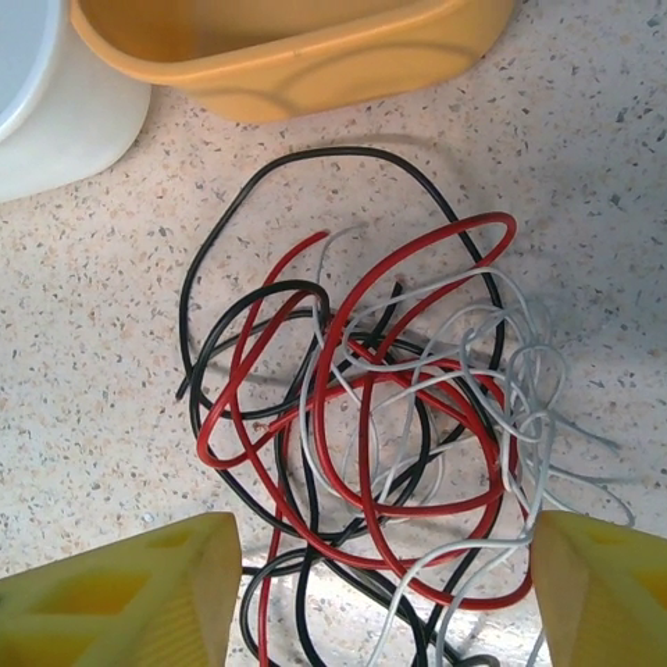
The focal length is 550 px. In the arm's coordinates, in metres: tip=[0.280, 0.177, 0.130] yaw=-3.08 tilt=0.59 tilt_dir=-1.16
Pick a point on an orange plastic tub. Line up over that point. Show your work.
Orange plastic tub: at (259, 61)
Spot straight below the gripper: (452, 456)
Gap right in the picture ≈ -0.049 m
Gap up in the picture ≈ 0.125 m
Picture right, in the arm's axes = (cos(yaw), sin(yaw)) = (cos(-3.08), sin(-3.08)) = (-0.998, -0.062)
Picture up, in the arm's axes = (-sin(yaw), cos(yaw)) = (0.062, -0.998)
Move = gap right · picture right + gap up · picture up = -0.049 · (-0.998, -0.062) + 0.125 · (0.062, -0.998) = (0.057, -0.122) m
Target = tip + move = (0.280, 0.177) + (0.057, -0.122) = (0.337, 0.055) m
Length of the move = √(0.057² + (-0.122)²) = 0.135 m
Lined up to begin with (within 0.02 m)? 0.135 ≥ 0.02, so no
